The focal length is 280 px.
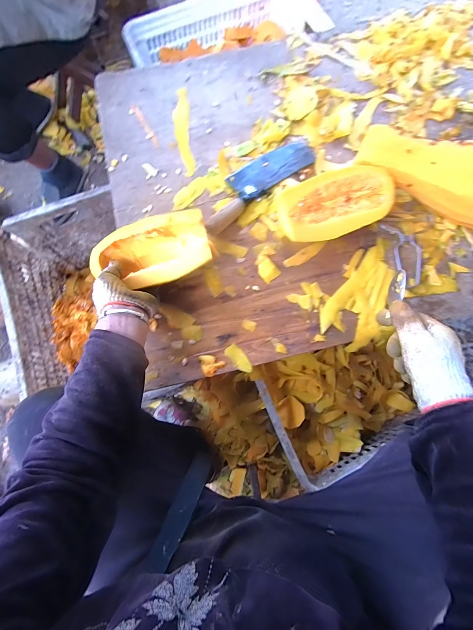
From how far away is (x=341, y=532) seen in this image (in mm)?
378

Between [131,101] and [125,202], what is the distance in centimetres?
25.5

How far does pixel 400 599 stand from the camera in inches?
12.88

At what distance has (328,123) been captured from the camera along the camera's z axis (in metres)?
0.56

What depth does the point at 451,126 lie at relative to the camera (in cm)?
55.7

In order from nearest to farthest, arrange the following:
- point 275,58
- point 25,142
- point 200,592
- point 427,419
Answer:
point 200,592, point 427,419, point 275,58, point 25,142

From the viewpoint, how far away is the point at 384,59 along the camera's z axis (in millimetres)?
580

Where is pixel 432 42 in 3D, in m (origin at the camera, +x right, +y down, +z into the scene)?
(0.417, -0.583, 0.592)

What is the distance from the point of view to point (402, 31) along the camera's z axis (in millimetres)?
604

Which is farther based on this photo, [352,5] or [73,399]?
[352,5]

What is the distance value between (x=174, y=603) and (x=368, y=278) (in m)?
0.49

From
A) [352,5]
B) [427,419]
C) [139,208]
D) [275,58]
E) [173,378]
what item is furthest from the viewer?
[352,5]

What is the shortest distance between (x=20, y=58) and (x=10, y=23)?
0.407ft

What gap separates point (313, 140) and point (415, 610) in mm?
733

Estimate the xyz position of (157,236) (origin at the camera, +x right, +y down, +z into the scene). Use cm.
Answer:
(-13.1, -13.0, 46.1)

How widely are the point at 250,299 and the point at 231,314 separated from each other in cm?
4.4

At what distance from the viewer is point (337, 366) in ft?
2.00

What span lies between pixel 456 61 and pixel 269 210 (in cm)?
53.5

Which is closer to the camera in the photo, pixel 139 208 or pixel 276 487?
pixel 139 208

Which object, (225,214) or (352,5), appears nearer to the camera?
(225,214)

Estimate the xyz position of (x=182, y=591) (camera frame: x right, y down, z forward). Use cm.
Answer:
(-4.8, 24.5, 24.6)

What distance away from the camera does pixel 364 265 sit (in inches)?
19.47

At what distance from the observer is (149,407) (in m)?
0.78
